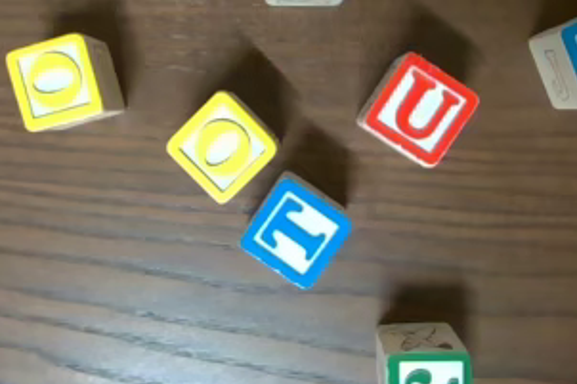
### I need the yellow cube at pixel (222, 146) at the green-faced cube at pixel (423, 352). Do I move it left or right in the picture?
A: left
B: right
B

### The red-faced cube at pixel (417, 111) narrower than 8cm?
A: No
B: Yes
B

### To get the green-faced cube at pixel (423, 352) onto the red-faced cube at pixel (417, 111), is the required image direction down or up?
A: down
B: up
B

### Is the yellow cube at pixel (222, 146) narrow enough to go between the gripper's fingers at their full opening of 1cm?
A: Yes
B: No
B

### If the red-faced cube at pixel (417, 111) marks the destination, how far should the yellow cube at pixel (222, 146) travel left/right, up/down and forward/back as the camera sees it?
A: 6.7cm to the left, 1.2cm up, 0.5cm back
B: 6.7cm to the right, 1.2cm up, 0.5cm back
B

